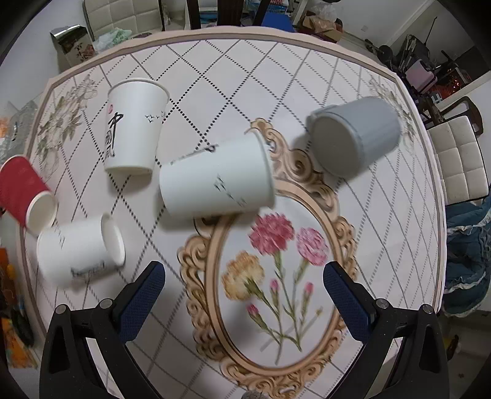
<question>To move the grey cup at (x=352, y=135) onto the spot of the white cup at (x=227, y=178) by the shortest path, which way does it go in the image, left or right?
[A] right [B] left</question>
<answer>[B]</answer>
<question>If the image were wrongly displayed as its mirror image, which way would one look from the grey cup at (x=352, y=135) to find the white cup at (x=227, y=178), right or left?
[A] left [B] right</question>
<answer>[B]</answer>
